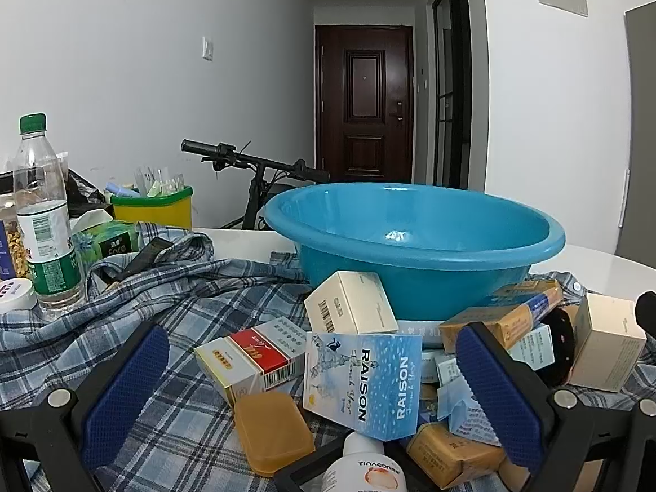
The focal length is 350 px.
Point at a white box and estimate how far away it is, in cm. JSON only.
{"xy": [349, 301], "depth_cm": 23.8}
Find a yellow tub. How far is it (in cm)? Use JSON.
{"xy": [171, 210], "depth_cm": 52.0}
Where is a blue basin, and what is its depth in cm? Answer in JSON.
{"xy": [362, 227], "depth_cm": 51.6}
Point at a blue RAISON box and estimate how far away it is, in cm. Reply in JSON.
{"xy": [362, 380], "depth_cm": 16.8}
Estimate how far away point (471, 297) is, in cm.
26.3
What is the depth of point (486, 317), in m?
0.19
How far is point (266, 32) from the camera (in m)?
2.08
